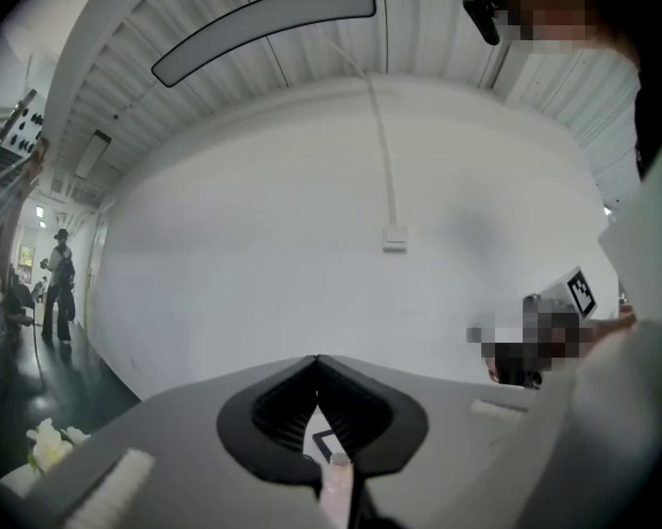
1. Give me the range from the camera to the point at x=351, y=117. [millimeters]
Depth: 790 millimeters.
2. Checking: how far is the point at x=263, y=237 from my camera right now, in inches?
Estimated at 28.8 inches.
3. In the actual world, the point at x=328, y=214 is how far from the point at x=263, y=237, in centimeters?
Best guess: 30.4 centimeters.
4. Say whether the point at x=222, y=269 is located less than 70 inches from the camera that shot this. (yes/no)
Yes
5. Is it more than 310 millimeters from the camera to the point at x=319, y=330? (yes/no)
Yes
